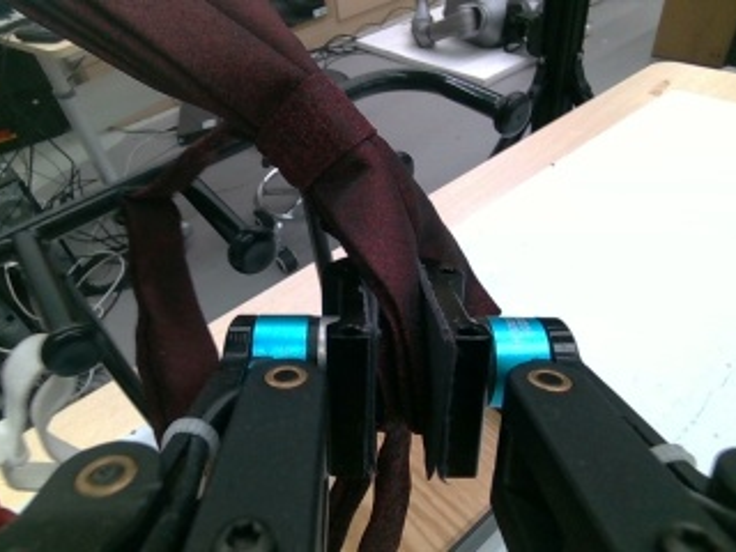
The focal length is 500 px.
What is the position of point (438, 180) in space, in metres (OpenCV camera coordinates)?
(0.221, -0.305, 1.612)

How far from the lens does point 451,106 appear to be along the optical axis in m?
1.957

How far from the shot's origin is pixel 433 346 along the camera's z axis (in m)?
0.088

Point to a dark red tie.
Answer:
[313,127]

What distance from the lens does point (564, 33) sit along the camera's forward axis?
1.267 meters

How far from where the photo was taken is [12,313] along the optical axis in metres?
1.208

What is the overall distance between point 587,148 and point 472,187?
0.360 feet

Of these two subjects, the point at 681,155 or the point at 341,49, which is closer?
the point at 681,155

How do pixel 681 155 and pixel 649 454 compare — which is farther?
pixel 681 155

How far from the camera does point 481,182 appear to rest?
0.481 meters

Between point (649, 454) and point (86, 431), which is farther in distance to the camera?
point (86, 431)

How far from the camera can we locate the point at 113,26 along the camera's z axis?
7.8 cm

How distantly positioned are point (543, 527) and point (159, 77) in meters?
0.090

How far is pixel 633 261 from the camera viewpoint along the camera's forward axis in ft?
1.177

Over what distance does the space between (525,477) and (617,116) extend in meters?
0.563

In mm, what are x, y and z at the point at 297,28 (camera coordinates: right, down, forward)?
(-360, -1261, 2521)

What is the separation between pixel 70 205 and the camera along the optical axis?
13.5 cm

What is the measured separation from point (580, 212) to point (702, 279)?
0.098 metres
